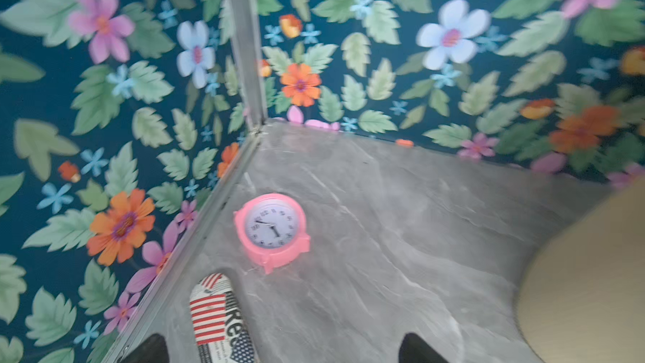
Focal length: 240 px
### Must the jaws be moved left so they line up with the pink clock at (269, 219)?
Yes.

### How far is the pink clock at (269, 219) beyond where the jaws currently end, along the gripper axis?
27.2 cm.

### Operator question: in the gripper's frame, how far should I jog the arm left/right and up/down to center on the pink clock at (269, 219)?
Left by 3.0 cm and down by 9.9 cm.

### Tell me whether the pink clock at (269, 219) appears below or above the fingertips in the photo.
Above.

